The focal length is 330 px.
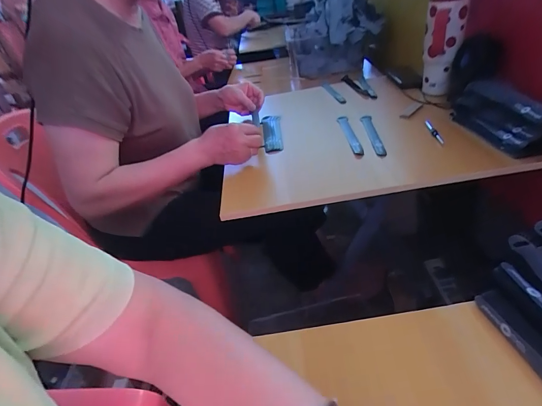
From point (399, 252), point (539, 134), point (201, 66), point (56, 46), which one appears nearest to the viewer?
point (539, 134)

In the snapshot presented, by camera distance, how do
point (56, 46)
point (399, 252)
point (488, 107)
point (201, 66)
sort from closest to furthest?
point (56, 46), point (488, 107), point (399, 252), point (201, 66)

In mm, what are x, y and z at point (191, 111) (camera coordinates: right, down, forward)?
(-214, -245, 897)

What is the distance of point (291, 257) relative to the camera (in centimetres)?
81.8

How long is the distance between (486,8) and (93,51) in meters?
1.034

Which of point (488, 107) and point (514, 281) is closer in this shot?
point (514, 281)

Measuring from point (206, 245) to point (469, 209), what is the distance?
0.898 meters

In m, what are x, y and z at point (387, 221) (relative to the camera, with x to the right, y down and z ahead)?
(0.386, 0.060, 1.086)

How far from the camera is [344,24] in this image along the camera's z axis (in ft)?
5.646

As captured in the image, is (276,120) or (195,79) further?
(195,79)

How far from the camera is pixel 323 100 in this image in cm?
107.1

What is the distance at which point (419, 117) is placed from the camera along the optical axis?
81.6cm

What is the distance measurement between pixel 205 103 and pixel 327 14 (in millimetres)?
1435

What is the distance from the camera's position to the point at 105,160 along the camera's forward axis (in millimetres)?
604

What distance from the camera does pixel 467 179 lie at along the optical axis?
556 millimetres

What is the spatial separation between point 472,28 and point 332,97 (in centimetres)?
44.5

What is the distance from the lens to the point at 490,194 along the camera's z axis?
109.0 cm

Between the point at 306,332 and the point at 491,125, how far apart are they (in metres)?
0.602

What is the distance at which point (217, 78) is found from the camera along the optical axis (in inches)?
79.29

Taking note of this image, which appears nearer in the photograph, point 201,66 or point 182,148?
point 182,148

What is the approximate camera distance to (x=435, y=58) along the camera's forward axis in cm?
97.2

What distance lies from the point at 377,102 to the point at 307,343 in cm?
80.0

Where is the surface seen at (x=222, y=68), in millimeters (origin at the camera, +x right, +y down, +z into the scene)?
(-278, -771, 1902)
